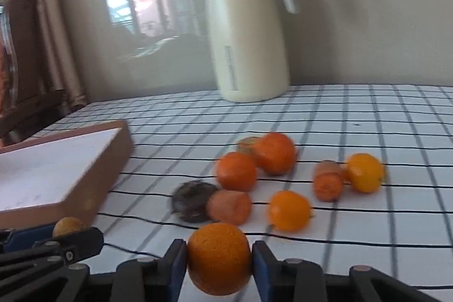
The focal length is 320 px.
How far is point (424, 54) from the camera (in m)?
0.485
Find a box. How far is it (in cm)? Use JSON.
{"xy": [41, 180], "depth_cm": 39.7}
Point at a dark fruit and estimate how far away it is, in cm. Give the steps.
Position in the image: (190, 198)
Endpoints: (186, 221), (198, 180)
Apparent span = √((198 - 186)² + (221 - 180)²) = 43 px
Physical span ≈ 3.6 cm
Depth = focal length × physical span / apparent span = 320 × 3.6 / 43 = 26.8 cm
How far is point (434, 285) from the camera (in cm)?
15.3
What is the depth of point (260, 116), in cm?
47.1
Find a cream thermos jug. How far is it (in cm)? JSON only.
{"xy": [242, 15], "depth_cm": 47.0}
